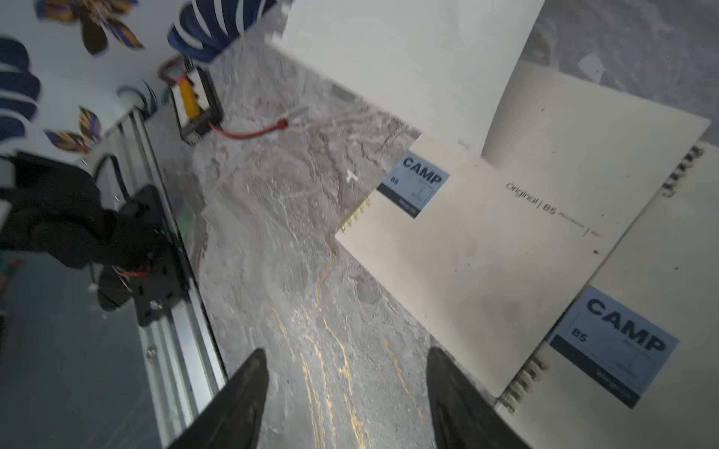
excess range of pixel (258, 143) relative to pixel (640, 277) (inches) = 6.9
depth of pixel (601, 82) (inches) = 9.9
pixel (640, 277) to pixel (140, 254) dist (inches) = 20.1
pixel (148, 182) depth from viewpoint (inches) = 16.5
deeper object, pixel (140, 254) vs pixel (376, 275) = pixel (140, 254)
